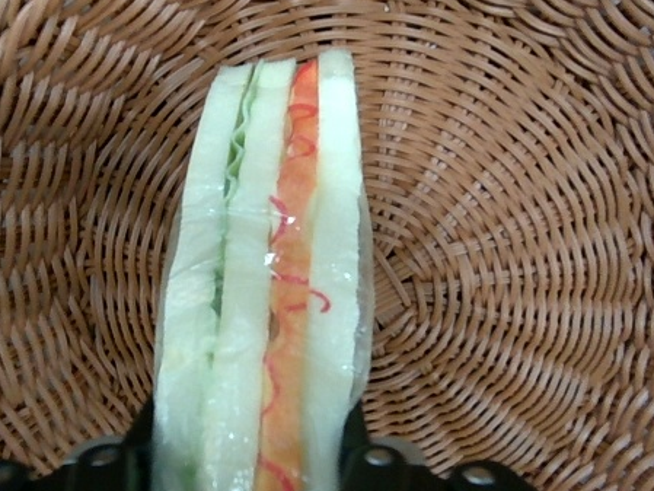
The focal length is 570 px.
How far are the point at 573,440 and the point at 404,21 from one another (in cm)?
17.8

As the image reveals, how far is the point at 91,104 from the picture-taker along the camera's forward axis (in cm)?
19.3

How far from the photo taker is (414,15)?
198 mm

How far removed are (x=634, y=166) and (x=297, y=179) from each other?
0.455 ft

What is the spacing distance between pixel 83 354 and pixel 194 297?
0.394ft

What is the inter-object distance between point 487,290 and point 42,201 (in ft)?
0.55

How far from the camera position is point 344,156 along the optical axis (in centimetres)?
15.2

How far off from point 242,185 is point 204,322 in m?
0.04

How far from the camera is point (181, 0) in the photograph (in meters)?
0.18

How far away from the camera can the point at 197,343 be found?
0.423 ft

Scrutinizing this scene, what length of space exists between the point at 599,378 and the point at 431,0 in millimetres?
158

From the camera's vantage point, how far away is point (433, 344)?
0.23m

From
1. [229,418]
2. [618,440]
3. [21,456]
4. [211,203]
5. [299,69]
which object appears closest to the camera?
[229,418]

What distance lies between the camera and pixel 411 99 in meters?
0.20

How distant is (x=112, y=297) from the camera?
0.734ft

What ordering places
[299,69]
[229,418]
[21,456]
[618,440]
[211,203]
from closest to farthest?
[229,418] < [211,203] < [299,69] < [21,456] < [618,440]

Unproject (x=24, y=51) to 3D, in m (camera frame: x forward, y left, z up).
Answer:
(0.163, 0.091, 0.058)

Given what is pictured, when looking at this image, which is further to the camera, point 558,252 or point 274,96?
point 558,252

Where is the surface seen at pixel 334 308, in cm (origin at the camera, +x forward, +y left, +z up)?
(13.5, -0.2, -1.5)

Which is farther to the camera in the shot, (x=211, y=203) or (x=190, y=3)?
(x=190, y=3)

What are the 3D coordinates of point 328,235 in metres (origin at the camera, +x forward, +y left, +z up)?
(0.141, 0.000, 0.003)

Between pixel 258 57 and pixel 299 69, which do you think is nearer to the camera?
pixel 299 69

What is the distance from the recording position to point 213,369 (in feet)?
0.41
